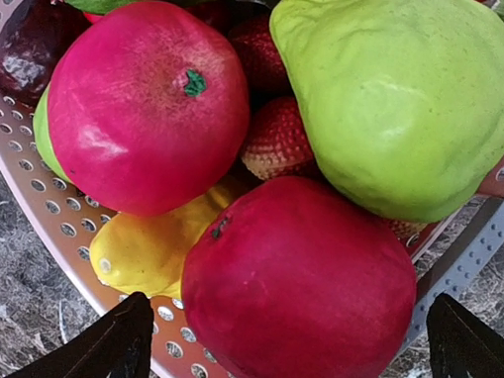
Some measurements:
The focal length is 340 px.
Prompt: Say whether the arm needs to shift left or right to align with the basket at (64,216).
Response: left

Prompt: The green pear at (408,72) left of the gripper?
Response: No

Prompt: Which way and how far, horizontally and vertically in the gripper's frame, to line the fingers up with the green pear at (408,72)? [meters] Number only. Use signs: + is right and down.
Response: 0.025, -0.072

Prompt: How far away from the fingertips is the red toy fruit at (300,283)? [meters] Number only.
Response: 0.022

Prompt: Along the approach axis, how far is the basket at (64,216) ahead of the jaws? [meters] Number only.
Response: 0.047

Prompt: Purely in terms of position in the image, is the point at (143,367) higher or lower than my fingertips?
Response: Lower

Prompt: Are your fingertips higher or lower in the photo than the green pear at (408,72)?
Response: Lower

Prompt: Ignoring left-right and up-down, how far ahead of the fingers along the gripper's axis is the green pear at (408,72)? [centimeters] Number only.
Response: 0.6

